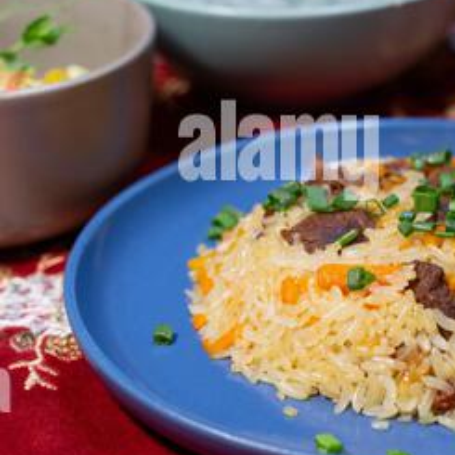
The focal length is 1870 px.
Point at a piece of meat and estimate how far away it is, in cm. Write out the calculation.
Position in the image: (327, 229)
Edges: (285, 238), (372, 220)
Span in the image = sqrt((372 - 285)**2 + (238 - 220)**2) = 89 px
Actual span ~ 3.4 cm
Depth = focal length * actual span / span in the image = 1870 * 3.4 / 89 = 71.4 cm
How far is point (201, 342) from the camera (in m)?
0.70
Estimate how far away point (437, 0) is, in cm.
84.2
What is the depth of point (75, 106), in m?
0.75
